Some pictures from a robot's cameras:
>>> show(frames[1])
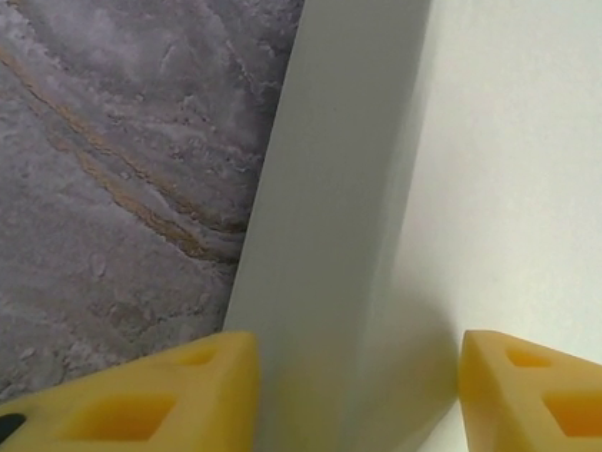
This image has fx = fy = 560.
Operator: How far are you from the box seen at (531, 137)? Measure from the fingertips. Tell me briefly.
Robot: Estimated at 5.1 cm.
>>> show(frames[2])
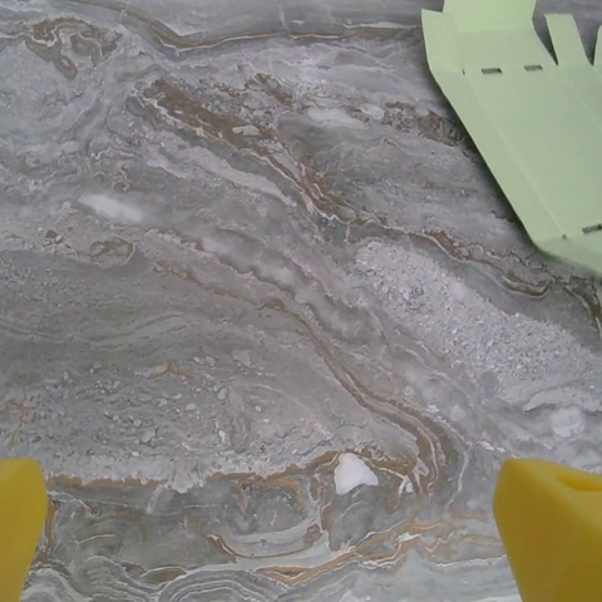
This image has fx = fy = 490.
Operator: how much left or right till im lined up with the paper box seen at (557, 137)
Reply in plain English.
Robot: For the paper box seen at (557, 137): 21.9 cm to the right.
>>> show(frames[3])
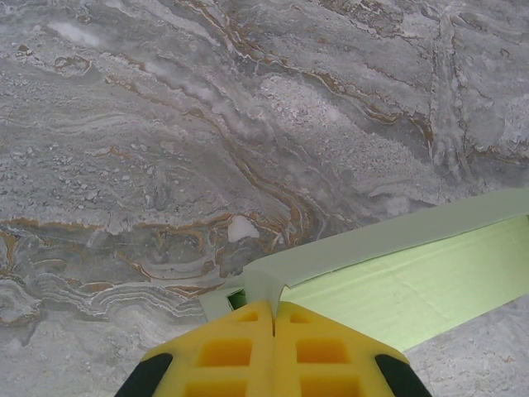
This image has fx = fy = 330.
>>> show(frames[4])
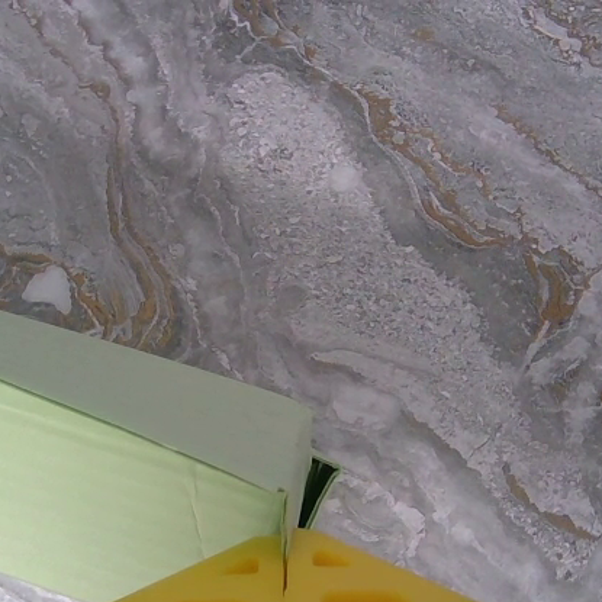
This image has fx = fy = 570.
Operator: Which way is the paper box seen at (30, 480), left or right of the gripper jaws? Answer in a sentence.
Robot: I'm going with left.
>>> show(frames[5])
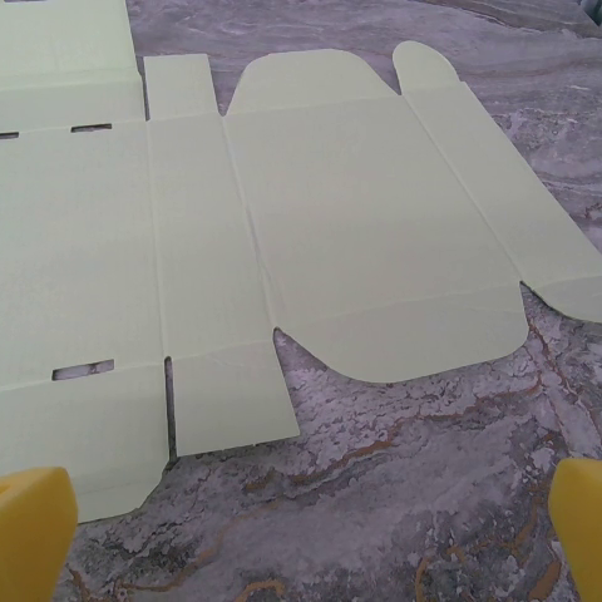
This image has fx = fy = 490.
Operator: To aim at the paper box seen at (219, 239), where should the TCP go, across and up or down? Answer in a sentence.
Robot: That's 3.8 cm to the left and 0.7 cm up.
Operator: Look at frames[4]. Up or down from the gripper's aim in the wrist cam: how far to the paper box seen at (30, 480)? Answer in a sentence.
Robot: Moving 0.6 cm up aligns it.
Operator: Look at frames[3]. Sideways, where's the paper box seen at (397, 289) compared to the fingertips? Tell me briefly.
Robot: Best guess: 4.9 cm to the right.
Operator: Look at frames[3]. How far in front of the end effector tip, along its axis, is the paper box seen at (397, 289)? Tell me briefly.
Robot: Around 3.2 cm to go.
